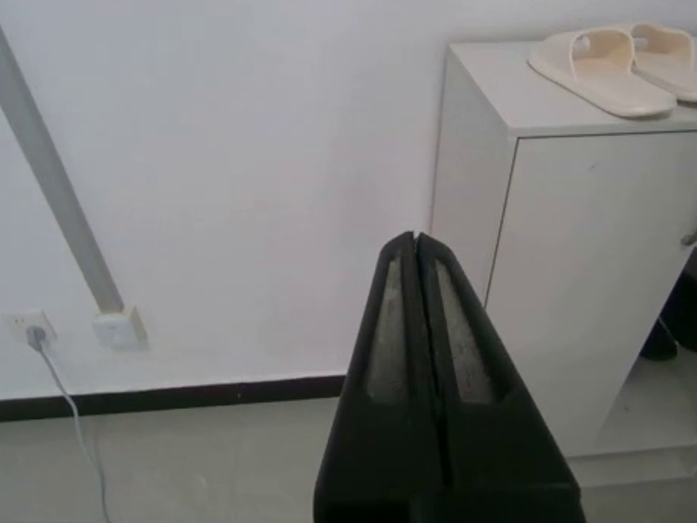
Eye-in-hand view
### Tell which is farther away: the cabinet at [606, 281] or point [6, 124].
Probably point [6, 124].

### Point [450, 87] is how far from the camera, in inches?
It's about 23.6 in away.

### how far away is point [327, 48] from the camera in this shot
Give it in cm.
Roughly 60.9 cm.

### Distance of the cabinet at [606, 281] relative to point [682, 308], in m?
About 0.328 m, straight-line.

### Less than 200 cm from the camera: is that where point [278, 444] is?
Yes

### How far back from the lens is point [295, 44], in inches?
Looks like 23.8 in.

